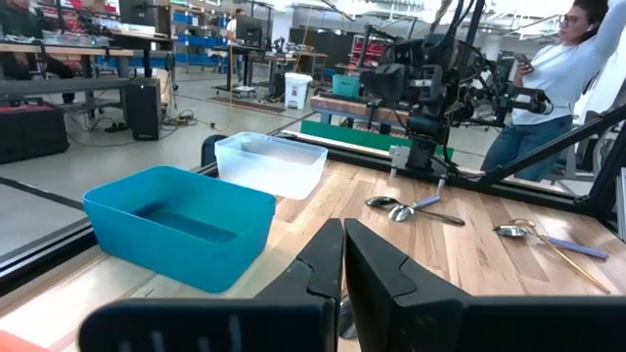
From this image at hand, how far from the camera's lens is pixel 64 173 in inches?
92.19

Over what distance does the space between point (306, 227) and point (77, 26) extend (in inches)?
148.75

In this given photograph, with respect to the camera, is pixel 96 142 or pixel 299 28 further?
pixel 299 28

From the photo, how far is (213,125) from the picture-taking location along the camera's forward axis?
3.802 meters

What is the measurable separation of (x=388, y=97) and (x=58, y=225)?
200.4 centimetres

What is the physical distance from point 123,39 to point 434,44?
3.695 metres

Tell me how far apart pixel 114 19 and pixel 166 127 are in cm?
122.4

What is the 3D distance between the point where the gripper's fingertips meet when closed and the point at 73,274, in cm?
34.3

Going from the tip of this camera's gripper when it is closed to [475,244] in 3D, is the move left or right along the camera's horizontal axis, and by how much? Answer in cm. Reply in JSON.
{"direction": "right", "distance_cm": 23.8}

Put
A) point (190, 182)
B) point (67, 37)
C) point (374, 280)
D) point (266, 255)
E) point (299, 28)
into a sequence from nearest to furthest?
1. point (374, 280)
2. point (266, 255)
3. point (190, 182)
4. point (67, 37)
5. point (299, 28)

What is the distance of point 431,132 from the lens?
2.214 feet

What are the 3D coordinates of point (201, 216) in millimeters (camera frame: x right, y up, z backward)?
(-161, -54, -448)

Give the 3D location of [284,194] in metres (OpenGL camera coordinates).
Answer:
(-0.054, -0.027, -0.556)

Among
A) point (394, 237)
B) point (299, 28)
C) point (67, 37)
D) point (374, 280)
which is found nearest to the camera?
point (374, 280)

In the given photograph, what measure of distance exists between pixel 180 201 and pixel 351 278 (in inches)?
16.31

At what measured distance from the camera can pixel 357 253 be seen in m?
0.082

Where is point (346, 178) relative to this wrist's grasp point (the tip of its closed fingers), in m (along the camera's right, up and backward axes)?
(0.058, 0.020, -0.569)

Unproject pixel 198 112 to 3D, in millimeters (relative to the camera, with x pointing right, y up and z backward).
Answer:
(-1544, 869, -4176)

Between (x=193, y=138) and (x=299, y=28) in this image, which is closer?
(x=193, y=138)

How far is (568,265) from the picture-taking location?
0.464 m

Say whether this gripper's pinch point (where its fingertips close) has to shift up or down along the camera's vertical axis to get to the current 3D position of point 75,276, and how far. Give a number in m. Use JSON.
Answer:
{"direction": "down", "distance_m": 0.080}

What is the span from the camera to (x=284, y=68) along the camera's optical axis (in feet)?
16.088

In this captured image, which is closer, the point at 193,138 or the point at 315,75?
the point at 193,138

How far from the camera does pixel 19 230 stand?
1673 mm

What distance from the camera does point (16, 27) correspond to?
2485 mm

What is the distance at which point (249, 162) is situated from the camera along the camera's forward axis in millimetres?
550

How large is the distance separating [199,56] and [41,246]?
5605 millimetres
